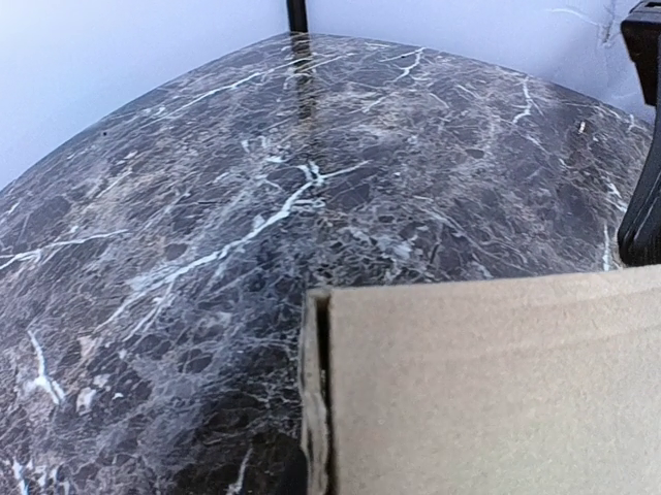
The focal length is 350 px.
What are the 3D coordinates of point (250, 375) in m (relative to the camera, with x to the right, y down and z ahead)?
(-0.034, 0.061, 0.161)

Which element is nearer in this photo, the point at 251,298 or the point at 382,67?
the point at 251,298

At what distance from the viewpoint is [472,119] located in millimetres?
318

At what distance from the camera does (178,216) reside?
247 millimetres

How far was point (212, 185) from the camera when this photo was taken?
26.9cm

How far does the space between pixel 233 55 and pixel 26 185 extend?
391 mm

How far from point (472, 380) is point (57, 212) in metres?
0.35

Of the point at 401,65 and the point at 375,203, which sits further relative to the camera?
the point at 401,65

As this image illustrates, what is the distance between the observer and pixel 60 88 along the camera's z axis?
36.5cm

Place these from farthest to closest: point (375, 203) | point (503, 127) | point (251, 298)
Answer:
point (503, 127) > point (375, 203) > point (251, 298)

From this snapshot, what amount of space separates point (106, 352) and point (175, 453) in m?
0.08

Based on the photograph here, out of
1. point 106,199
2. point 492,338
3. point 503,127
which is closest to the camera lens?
point 492,338

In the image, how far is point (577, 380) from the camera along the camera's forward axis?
0.14m

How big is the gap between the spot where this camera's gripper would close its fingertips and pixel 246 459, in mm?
65

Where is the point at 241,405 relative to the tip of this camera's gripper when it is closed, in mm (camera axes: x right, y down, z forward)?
(-40, 19, 58)

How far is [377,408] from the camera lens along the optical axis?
0.14 m

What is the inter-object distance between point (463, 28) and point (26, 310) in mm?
679

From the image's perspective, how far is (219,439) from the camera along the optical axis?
0.458ft

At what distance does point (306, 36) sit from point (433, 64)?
27.0cm

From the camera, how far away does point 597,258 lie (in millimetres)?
189

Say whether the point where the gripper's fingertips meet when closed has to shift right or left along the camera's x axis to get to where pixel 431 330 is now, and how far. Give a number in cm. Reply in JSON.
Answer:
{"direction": "right", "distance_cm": 5.2}

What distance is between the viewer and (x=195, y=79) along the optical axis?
0.46m

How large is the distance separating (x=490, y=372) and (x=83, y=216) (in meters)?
0.32

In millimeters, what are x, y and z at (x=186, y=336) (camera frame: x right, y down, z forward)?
(-73, 47, 178)

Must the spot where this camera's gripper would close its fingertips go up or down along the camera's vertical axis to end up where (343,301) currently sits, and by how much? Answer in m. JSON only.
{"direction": "up", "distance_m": 0.027}

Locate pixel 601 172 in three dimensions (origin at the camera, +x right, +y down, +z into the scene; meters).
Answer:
(0.260, -0.071, 0.252)

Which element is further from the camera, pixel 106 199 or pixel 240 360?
pixel 106 199
